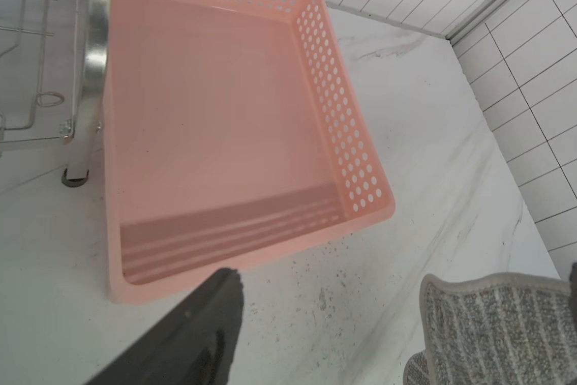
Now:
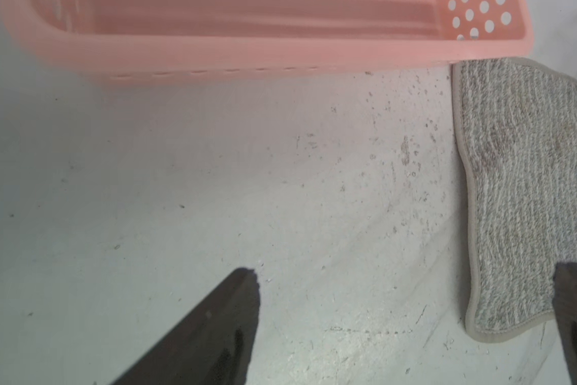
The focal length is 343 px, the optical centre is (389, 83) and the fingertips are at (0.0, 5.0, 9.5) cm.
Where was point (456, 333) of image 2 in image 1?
out of view
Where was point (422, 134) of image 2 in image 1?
[335, 283]
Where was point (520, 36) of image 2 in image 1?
[389, 203]
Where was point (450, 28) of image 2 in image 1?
[348, 199]
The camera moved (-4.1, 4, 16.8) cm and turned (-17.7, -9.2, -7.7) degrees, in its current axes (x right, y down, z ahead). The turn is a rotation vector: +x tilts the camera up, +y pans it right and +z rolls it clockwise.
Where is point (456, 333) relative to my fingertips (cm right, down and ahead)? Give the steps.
Same point in image 1: out of view, so can't triangulate
Depth by eye: about 25.2 cm
Right of the camera: about 4.9 cm
Down from the camera: about 17.2 cm
Offset = (right, down, depth) - fingertips = (4.9, 17.2, 25.2) - (0.0, 5.0, 9.5) = (4.9, 12.2, 15.7) cm
Between the fingers? no
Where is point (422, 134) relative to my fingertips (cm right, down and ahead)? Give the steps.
Same point in image 1: (335, 283)
Lens distortion: small
Without the rotation = (335, 283) rotated by (17.7, 9.2, 7.7) degrees = (377, 153)
Parallax in x = 377 - 422 = -45 px
Pixels from centre = 377 - 389 = -12 px
Depth = (focal length * move right - pixels from centre * move ahead) / parallax = (343 * (-4.1) - (-12) * 16.8) / (-45) = (-1406.3 - (-201.6)) / (-45) = -1204.7 / (-45) = 26.8 cm
Right of the camera: about 2.6 cm
Down from the camera: about 3.7 cm
Offset = (right, down, depth) - fingertips = (2.6, 3.7, 26.8) - (0.0, 5.0, 9.5) = (2.6, -1.3, 17.3) cm
Between the fingers? no
